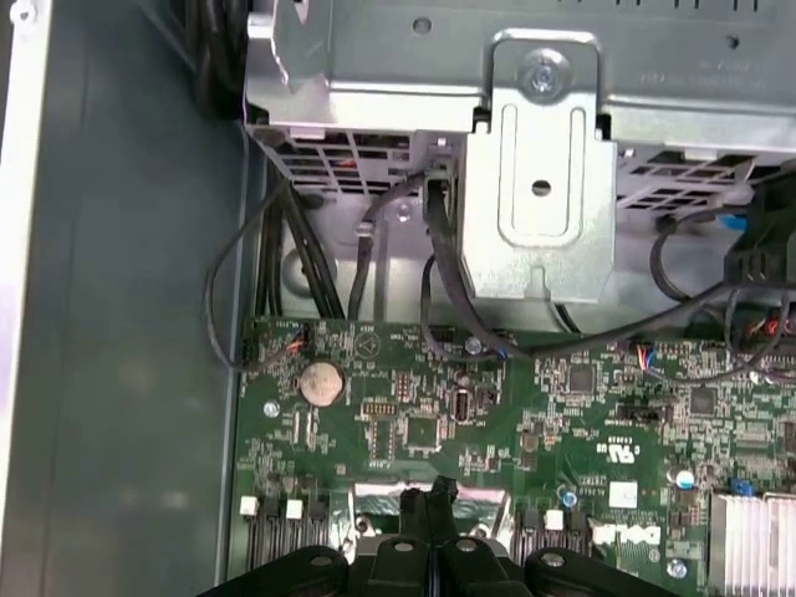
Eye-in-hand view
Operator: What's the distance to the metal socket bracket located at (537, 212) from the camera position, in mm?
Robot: 157
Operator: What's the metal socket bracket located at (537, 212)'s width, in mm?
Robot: 47
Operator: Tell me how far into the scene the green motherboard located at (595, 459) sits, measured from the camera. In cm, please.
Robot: 23.4
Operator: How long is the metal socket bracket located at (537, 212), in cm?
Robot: 8.8
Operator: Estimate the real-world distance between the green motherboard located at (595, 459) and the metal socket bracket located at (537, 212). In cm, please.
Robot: 13.9
